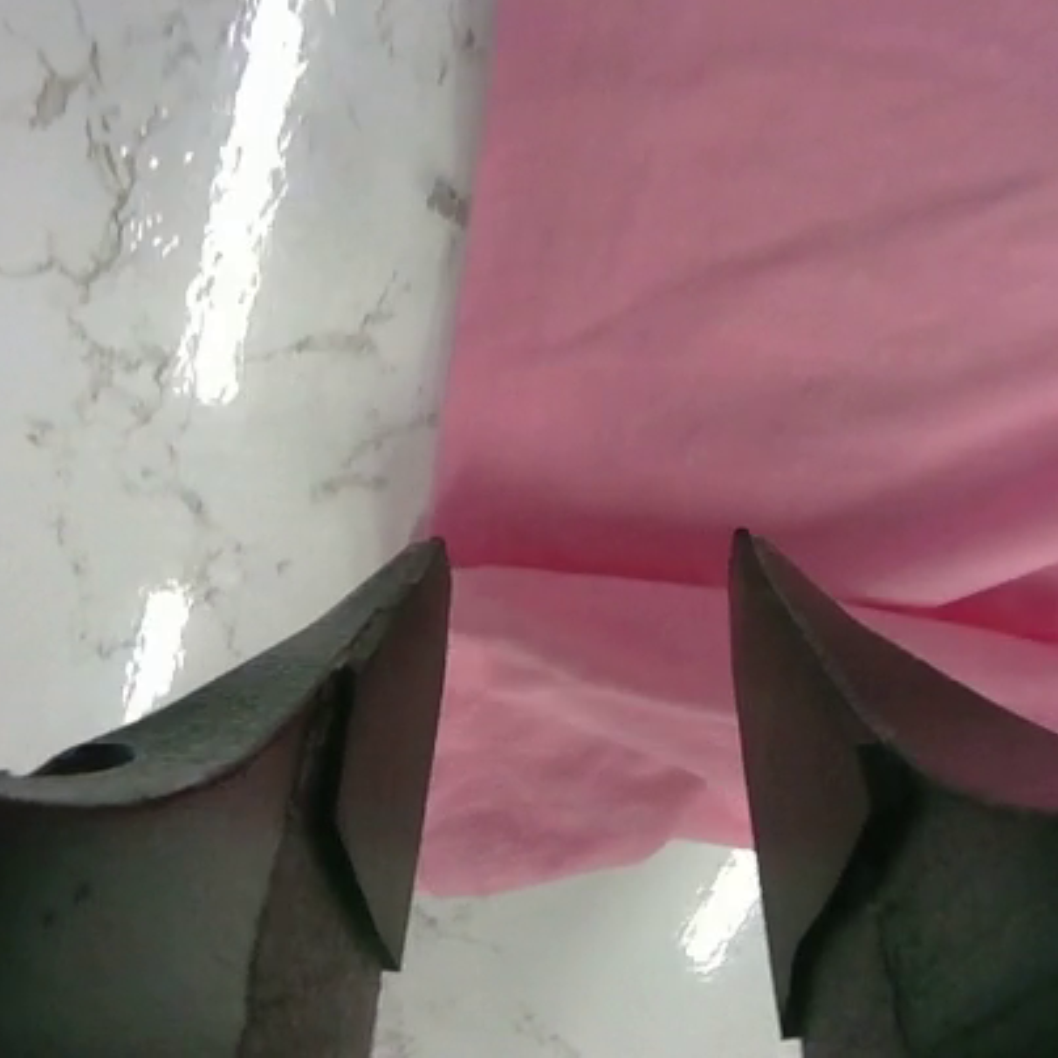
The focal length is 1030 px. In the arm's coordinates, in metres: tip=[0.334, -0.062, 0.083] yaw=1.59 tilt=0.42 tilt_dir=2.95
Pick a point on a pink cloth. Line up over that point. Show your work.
Pink cloth: pixel (944, 221)
Spot straight below the gripper: (555, 362)
Gap right in the picture ≈ 0.081 m
Gap up in the picture ≈ 0.028 m
Picture right, in the arm's axes = (cos(yaw), sin(yaw)) = (cos(1.59), sin(1.59)) = (-0.019, 1.000)
Picture up, in the arm's axes = (-sin(yaw), cos(yaw)) = (-1.000, -0.019)
Move = gap right · picture right + gap up · picture up = 0.081 · (-0.019, 1.000) + 0.028 · (-1.000, -0.019) = (-0.030, 0.080) m
Target = tip + move = (0.334, -0.062) + (-0.030, 0.080) = (0.304, 0.018) m
Distance to move = √((-0.030)² + 0.080²) = 0.085 m
Lined up to begin with (within 0.02 m)? 0.085 ≥ 0.02, so no
